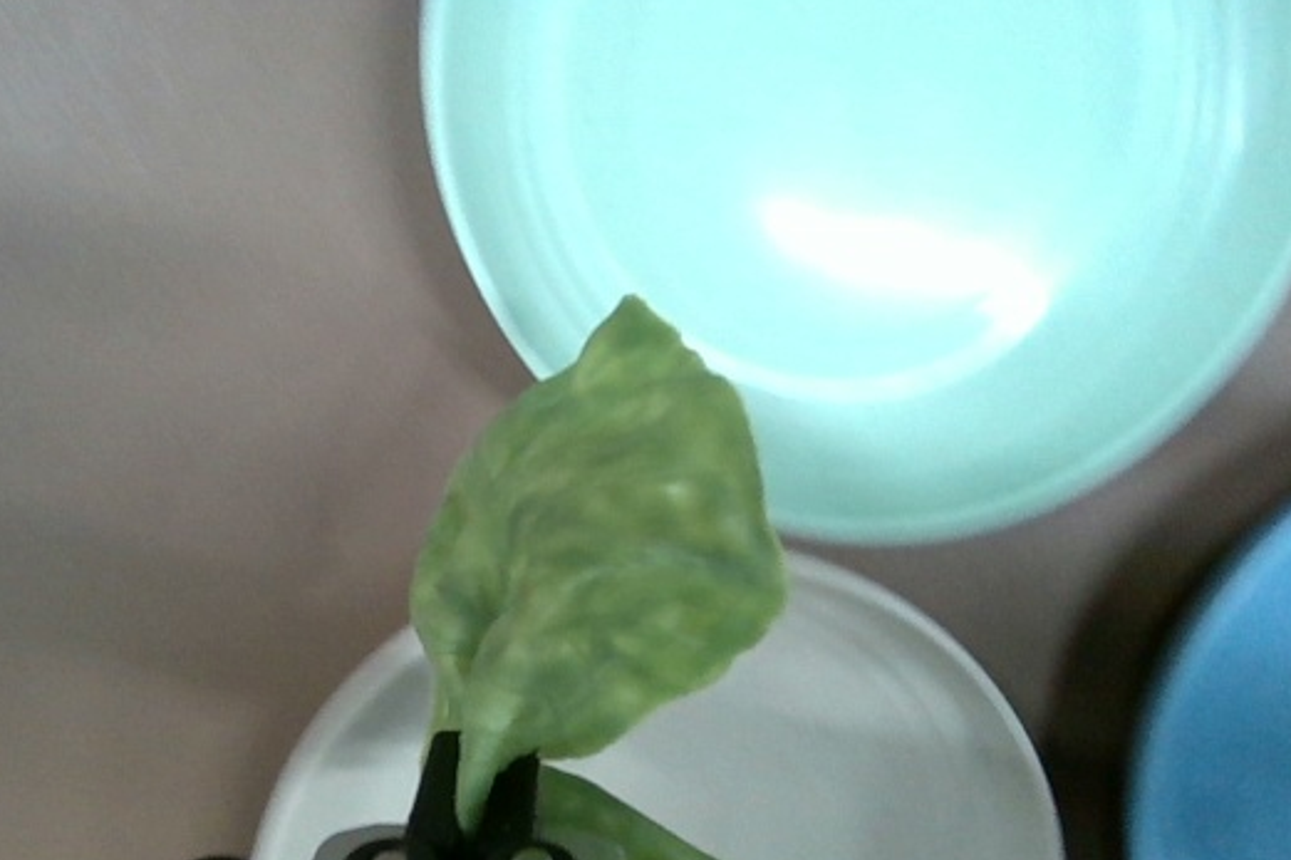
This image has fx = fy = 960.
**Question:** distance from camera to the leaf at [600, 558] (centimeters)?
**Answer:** 13.4 centimeters

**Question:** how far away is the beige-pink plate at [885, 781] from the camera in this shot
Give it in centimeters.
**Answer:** 24.2 centimeters

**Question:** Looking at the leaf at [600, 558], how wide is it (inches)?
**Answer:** 2.8 inches

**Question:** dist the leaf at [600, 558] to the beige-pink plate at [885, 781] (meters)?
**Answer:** 0.150 meters

